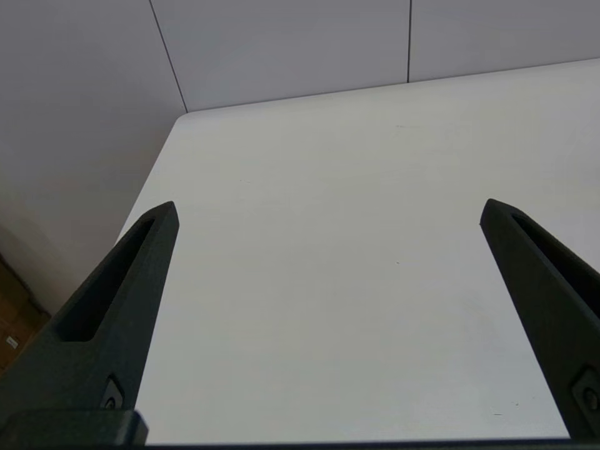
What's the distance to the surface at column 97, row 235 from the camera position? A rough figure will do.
I'd say 37 in.

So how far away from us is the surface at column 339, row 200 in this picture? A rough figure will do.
Looks like 19 in.

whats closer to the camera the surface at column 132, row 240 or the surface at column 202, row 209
The surface at column 132, row 240 is nearer.

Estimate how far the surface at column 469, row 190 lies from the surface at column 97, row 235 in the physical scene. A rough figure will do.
Around 32 in, point to point.

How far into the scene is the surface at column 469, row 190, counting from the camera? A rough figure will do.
I'd say 18 in.

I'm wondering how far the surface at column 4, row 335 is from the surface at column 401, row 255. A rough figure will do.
Looks like 45 in.

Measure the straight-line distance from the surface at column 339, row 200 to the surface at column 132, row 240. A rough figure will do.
Looks like 15 in.

